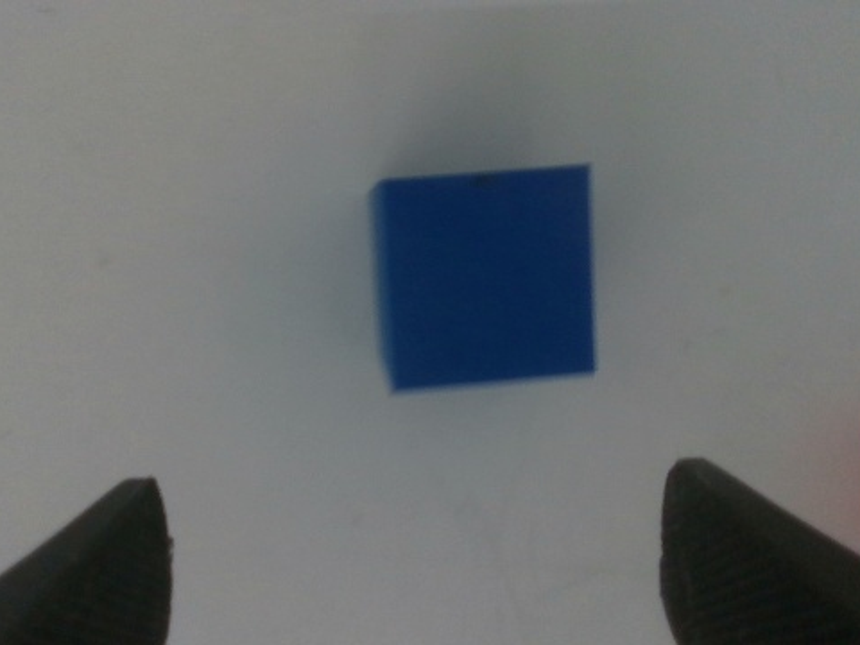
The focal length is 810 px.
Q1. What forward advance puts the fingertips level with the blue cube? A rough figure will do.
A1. 3 in

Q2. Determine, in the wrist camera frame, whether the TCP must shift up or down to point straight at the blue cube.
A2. up

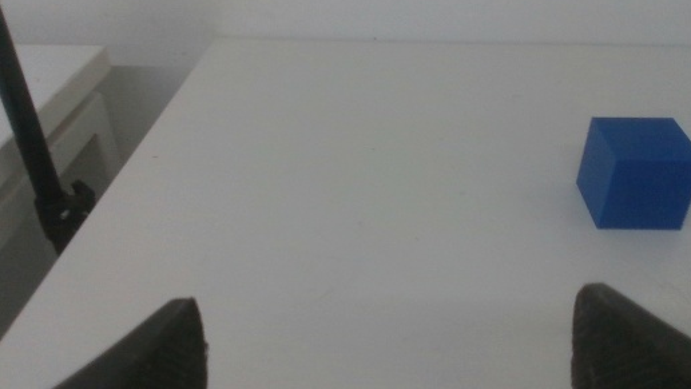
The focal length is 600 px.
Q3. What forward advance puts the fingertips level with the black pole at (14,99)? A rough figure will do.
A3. 12 in

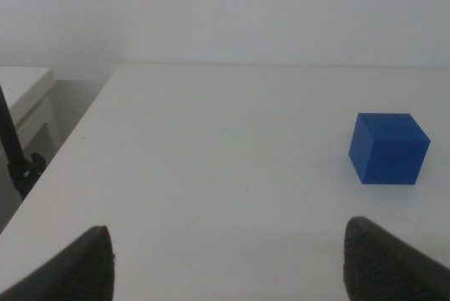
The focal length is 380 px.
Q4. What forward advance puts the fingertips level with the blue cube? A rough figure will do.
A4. 8 in

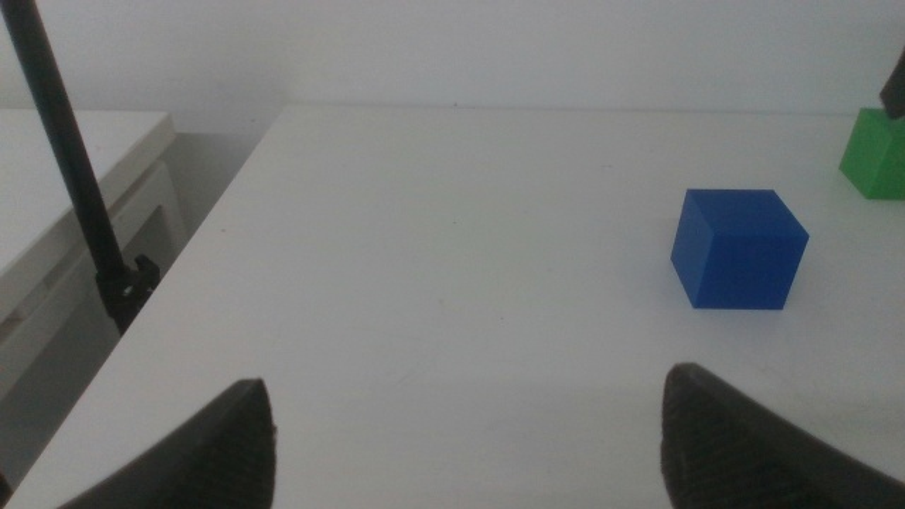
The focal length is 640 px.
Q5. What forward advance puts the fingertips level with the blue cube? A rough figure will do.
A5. 8 in

